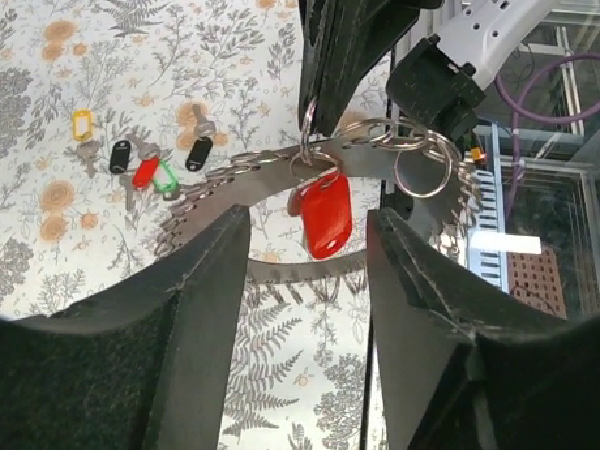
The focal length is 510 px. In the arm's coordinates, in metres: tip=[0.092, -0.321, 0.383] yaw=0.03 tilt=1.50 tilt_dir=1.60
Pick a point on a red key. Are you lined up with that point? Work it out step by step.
Red key: pixel (324, 210)
Spot straight below the gripper: (314, 418)
Offset right in the image ≈ 0.006 m
Offset up in the image ≈ 0.022 m
Image right, in the arm's axes = (cos(yaw), sin(yaw)) = (cos(0.03), sin(0.03)) = (1.000, 0.030)
Image up, in the arm's axes = (-sin(yaw), cos(yaw)) = (-0.030, 1.000)
Move = offset right * image right + offset up * image up = 0.006 * (1.000, 0.030) + 0.022 * (-0.030, 1.000) = (0.005, 0.022) m
New position = tip + move = (0.092, -0.321) + (0.005, 0.022) = (0.097, -0.299) m
Length of the move = sqrt(0.005^2 + 0.022^2) = 0.023 m
Lined up (within 0.02 m)? 0.023 >= 0.02, so no
